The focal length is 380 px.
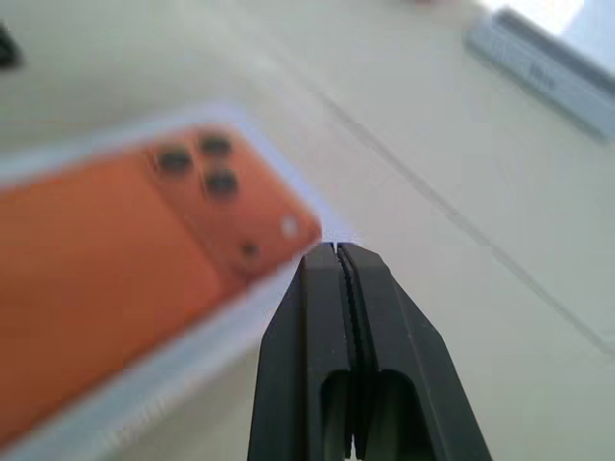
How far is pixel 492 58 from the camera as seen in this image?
0.417 meters

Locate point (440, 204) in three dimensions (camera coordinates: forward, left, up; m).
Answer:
(0.255, -0.093, 0.018)

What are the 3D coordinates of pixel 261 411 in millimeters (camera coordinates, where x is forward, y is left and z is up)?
(55, 6, -27)

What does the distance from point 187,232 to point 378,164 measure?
0.153 m

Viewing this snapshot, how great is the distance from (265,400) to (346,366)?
13 millimetres

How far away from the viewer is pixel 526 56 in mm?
402

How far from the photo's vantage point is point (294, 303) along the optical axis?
0.072 metres

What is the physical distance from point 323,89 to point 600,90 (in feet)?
1.002

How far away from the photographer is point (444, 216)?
249 millimetres

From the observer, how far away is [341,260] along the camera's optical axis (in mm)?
84

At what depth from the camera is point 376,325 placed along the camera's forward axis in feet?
0.212

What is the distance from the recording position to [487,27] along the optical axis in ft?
1.360

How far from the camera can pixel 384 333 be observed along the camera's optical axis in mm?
64

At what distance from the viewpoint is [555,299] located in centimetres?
23.4

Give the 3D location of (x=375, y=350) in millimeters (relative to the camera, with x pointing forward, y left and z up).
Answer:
(61, -12, -19)
